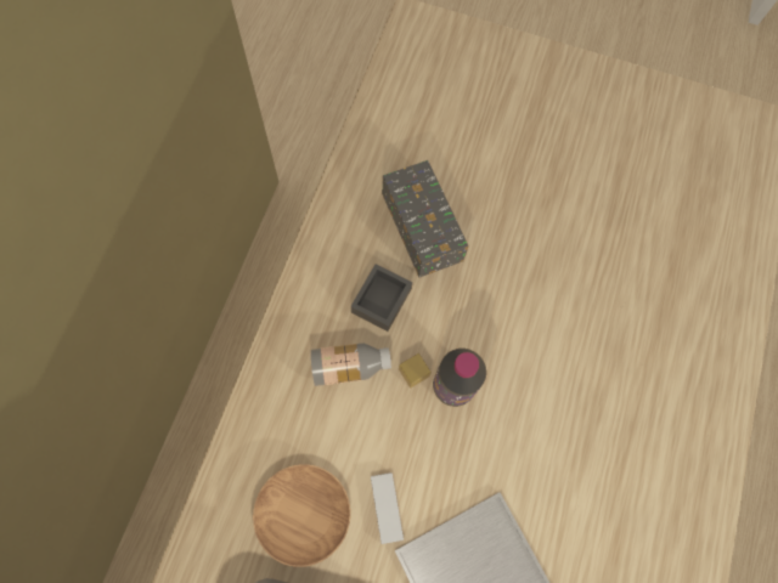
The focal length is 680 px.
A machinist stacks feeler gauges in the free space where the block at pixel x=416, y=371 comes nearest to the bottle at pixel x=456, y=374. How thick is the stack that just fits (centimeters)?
0.6
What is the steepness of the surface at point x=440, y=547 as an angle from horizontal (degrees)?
0
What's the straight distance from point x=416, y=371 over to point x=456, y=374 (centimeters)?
10.0
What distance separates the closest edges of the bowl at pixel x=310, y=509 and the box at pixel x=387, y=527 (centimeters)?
3.5
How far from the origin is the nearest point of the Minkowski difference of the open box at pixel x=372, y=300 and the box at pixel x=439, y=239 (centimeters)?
2.2
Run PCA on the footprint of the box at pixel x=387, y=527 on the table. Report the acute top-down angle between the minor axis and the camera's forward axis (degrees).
80
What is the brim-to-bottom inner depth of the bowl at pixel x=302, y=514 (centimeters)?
3.0
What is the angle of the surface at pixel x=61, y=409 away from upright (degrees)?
0
